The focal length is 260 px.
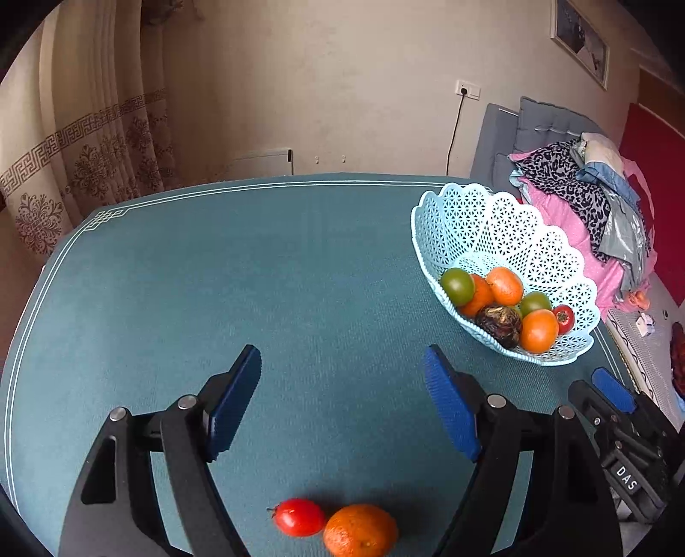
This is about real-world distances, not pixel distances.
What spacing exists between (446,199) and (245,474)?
30.7 cm

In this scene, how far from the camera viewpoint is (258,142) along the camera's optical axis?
1.120 metres

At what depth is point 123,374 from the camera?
0.493 ft

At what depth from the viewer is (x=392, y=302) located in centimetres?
23.0

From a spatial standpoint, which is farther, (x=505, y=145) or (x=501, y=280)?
(x=505, y=145)

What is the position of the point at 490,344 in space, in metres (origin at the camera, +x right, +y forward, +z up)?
(0.102, 0.153, -0.043)

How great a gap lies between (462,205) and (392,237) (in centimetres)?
9.3

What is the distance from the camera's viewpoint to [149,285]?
0.705 feet

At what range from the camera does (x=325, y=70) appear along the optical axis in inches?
36.61

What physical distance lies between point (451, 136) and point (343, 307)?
1531 millimetres

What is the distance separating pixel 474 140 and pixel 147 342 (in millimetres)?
1785

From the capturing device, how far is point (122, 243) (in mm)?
254

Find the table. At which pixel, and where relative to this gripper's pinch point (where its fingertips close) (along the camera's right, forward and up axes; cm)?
[300, 279], offset (-3.6, 11.1, 3.6)

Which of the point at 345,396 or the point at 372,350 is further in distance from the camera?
the point at 372,350

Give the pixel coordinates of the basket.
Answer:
[484, 223]

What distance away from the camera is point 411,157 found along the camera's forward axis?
1.353 meters

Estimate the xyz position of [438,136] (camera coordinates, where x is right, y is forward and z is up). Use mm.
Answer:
(570, 1279, 831)

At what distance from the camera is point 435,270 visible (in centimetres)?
23.7

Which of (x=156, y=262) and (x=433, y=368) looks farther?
(x=156, y=262)

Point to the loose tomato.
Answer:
(299,516)
